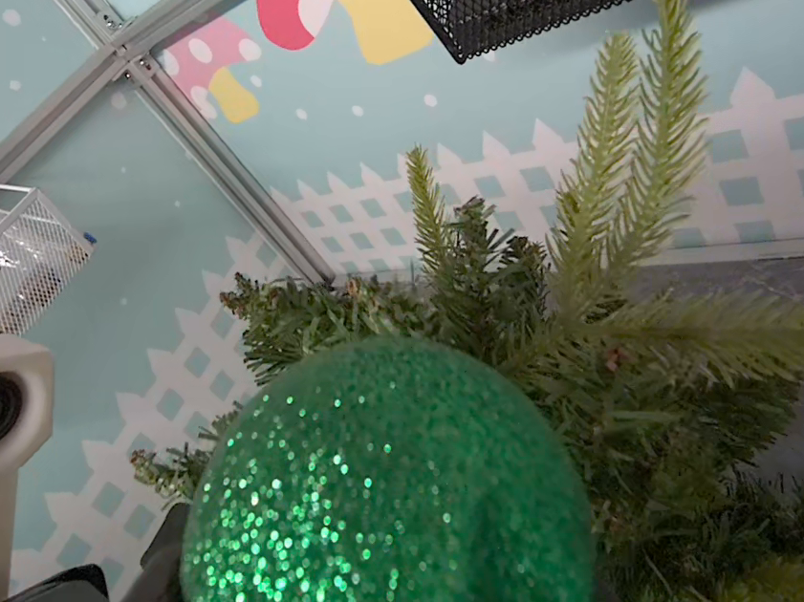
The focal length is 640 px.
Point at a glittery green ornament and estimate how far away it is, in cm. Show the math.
Pixel: (388, 554)
Edges: (182, 580), (593, 580)
Size in the image = 593 - 182 = 411 px
Physical size ≈ 4.9 cm
Depth = focal length × physical size / size in the image = 640 × 4.9 / 411 = 7.6 cm
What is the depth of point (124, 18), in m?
0.804
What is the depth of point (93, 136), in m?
0.795
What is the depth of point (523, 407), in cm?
8.3
